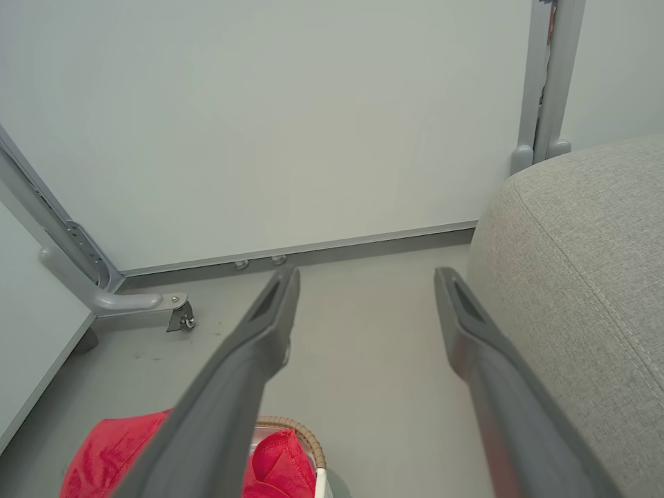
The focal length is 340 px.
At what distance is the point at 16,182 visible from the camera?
67.6cm

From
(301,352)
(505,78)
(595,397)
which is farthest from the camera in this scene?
(301,352)

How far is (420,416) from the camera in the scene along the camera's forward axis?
51.5 cm

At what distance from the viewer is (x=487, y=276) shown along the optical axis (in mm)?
377

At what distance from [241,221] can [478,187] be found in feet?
1.688

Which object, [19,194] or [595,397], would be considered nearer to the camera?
[595,397]

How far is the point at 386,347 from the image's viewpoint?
2.046 ft

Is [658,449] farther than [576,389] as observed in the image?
No

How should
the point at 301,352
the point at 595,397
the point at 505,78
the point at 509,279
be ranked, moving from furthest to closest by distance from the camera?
the point at 301,352 → the point at 505,78 → the point at 509,279 → the point at 595,397

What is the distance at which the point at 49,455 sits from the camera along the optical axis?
0.615m

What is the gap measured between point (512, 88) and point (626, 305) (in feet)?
1.569

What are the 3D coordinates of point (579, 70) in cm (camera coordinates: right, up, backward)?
(41.8, 30.2, -53.3)

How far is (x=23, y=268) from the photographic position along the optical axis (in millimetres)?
635

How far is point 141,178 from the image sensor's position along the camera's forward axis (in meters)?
0.712

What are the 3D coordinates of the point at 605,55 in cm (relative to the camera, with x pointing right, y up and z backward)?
(45.2, 32.0, -51.5)

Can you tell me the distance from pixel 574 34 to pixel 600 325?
0.522 m

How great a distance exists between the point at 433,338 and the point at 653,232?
0.419 meters

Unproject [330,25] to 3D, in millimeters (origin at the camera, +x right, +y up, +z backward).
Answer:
(-2, 348, -522)

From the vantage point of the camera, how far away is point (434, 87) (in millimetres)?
567

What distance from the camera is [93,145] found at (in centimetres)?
66.9

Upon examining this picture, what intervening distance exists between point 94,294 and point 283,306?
81.8 cm

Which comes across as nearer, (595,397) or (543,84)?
(595,397)

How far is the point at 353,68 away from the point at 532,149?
36.6 cm
